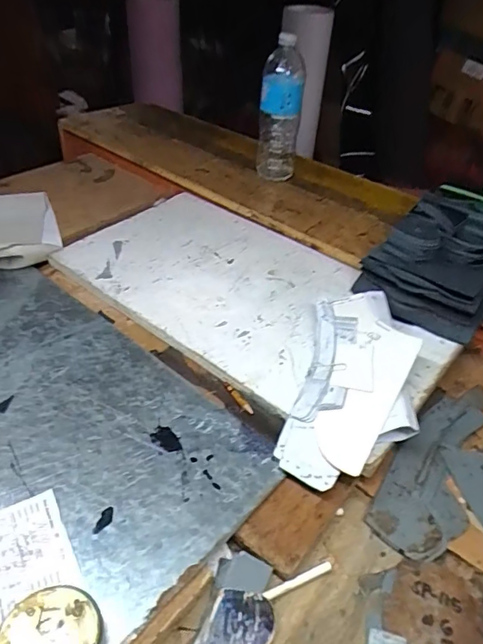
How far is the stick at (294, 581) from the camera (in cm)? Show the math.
Edges: (264, 598), (332, 563)
Actual span ≈ 7.2 cm
Span in pixels = sqrt((332 - 264)^2 + (598 - 563)^2) = 76 px
Focal length ≈ 480 px
Depth = focal length * actual span / span in pixels = 480 * 7.2 / 76 = 45.5 cm
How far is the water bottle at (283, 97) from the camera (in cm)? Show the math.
Edges: (288, 32), (269, 180)
Actual span ≈ 28.3 cm
Span in pixels = sqrt((288 - 269)^2 + (180 - 32)^2) = 149 px
Depth = focal length * actual span / span in pixels = 480 * 28.3 / 149 = 91.2 cm
